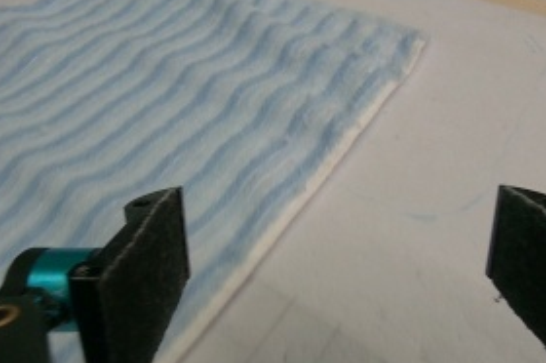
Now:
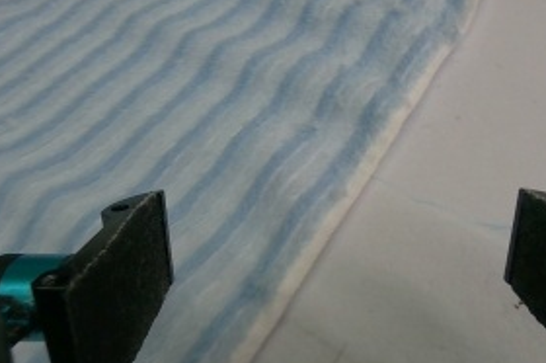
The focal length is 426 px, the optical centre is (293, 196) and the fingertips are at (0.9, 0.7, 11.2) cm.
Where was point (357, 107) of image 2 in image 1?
[319, 126]
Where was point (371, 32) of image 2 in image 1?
[335, 69]
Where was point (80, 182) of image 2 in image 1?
[97, 176]
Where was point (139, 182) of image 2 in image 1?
[145, 177]
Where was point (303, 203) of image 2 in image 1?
[272, 195]
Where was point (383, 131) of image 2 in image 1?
[338, 145]
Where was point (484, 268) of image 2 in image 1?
[407, 245]
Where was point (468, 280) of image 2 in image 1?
[394, 254]
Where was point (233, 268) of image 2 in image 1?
[215, 239]
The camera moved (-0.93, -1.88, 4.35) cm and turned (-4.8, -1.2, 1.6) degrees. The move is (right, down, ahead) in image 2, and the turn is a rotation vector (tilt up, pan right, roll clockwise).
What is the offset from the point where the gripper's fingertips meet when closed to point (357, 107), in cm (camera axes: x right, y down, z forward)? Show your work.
Match in image 1: (319, 126)
Lens distortion: small
Corrected for the turn = (319, 126) rotated by (4.8, 1.2, -1.6) degrees = (326, 88)
Shift in x = 326 - 357 = -31 px
Pixels from centre = 326 - 293 = 33 px
Depth = (focal length · move right - pixels from centre · move ahead) / shift = (426 · (-0.93) - 33 · 4.35) / (-31) = (-396.18 - 143.55) / (-31) = -539.73 / (-31) = 17.4 cm
Right of the camera = (x - centre x) · depth / focal length = (357 - 293) · 17.4 / 426 = 2.6 cm
Down from the camera = (y - centre y) · depth / focal length = (107 - 196) · 17.4 / 426 = -3.6 cm
Offset = (right, down, depth) - fingertips = (2.6, -3.6, 17.4) - (0.9, 0.7, 11.2) = (1.7, -4.3, 6.2) cm
If I closed now, would that point be between the fingertips? no
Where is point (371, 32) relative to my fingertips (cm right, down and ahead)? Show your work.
Match in image 1: (335, 69)
Lens distortion: small
Corrected for the turn = (335, 69) rotated by (4.8, 1.2, -1.6) degrees = (341, 27)
Shift in x = 341 - 371 = -30 px
Pixels from centre = 341 - 293 = 48 px
Depth = (focal length · move right - pixels from centre · move ahead) / shift = (426 · (-0.93) - 48 · 4.35) / (-30) = (-396.18 - 208.8) / (-30) = -604.98 / (-30) = 20.2 cm
Right of the camera = (x - centre x) · depth / focal length = (371 - 293) · 20.2 / 426 = 3.7 cm
Down from the camera = (y - centre y) · depth / focal length = (32 - 196) · 20.2 / 426 = -7.8 cm
Offset = (right, down, depth) - fingertips = (3.7, -7.8, 20.2) - (0.9, 0.7, 11.2) = (2.8, -8.5, 9.0) cm
If I closed now, would that point be between the fingertips? no
